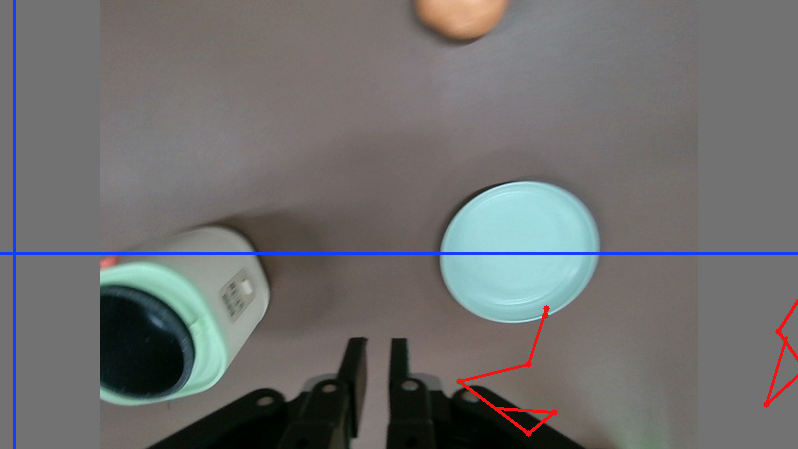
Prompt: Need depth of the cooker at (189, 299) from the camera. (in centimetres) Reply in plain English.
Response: The camera is 36.1 centimetres from the cooker at (189, 299).

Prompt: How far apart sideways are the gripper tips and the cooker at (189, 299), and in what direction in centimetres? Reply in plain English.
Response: I'd say 20.8 centimetres to the left.

